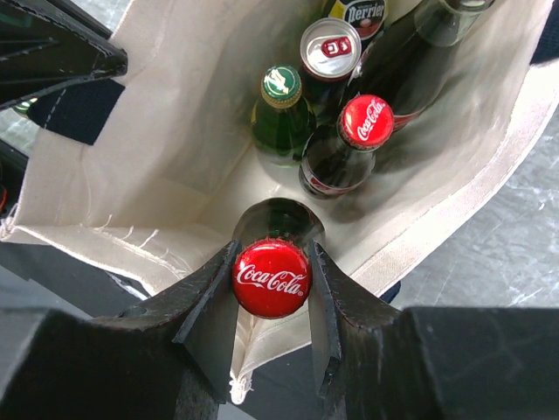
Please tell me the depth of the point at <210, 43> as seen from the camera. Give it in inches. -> Approximately 9.2 in.
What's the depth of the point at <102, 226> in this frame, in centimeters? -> It's roughly 20.0 cm from the lens.
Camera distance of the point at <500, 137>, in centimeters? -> That's 16.9 cm.
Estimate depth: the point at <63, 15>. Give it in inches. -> The camera is 5.6 in from the point at <63, 15>.
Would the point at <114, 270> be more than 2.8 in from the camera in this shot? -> Yes.
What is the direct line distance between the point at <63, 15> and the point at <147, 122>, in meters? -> roughly 0.074 m
